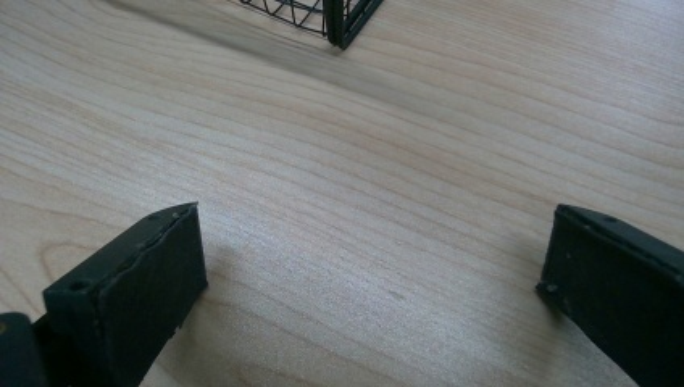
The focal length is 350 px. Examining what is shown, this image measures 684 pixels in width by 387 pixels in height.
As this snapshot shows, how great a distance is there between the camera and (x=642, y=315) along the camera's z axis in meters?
0.06

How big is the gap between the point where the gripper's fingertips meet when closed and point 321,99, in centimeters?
4.6

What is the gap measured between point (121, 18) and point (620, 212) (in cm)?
19.9

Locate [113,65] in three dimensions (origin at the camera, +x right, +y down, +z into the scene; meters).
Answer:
(-0.088, -0.049, 0.134)

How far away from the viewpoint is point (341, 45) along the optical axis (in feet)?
0.44

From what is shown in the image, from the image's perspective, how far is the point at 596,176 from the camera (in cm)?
11.3

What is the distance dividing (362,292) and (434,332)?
0.070 ft

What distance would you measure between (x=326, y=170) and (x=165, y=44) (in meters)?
0.09

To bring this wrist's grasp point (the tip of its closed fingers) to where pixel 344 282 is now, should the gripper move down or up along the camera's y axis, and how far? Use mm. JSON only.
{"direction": "down", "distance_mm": 18}

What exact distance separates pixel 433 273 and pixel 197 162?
0.267 ft

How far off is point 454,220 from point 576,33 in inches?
4.12

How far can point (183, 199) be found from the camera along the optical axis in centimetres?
10.9

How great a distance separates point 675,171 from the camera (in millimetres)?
114

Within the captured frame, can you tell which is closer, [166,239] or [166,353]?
[166,239]

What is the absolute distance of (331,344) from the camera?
3.54 inches

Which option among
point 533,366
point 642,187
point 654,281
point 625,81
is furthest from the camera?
point 625,81

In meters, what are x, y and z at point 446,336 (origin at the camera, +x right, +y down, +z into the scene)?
(0.027, 0.037, 0.091)

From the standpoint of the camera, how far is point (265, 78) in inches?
5.17

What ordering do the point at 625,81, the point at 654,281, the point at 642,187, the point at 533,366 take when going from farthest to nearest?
the point at 625,81, the point at 642,187, the point at 533,366, the point at 654,281

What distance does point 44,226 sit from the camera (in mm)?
104

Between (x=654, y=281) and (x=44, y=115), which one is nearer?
(x=654, y=281)

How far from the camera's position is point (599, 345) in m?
0.07

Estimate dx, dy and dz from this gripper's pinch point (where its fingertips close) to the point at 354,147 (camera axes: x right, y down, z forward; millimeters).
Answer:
(-5, -22, 5)

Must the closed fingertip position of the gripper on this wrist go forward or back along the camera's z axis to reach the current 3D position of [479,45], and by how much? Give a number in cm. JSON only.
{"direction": "forward", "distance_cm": 2.7}

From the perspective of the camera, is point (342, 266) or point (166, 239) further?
point (342, 266)

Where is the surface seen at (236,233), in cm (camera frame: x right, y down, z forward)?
(-3.1, 1.2, 10.4)

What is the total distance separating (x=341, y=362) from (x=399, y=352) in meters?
0.01
